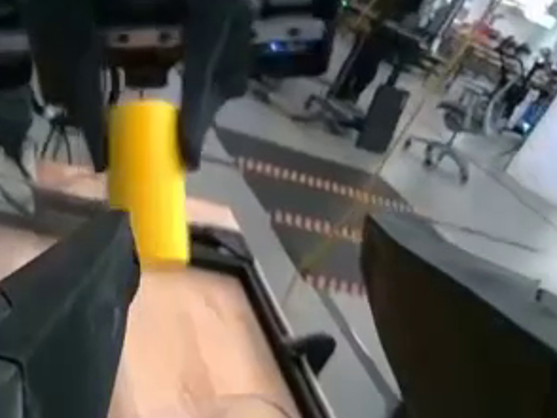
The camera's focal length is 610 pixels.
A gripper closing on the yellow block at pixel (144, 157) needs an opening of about 0.03 m.
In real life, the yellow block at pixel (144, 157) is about 0.06 m long.
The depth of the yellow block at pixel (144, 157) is 0.23 m.
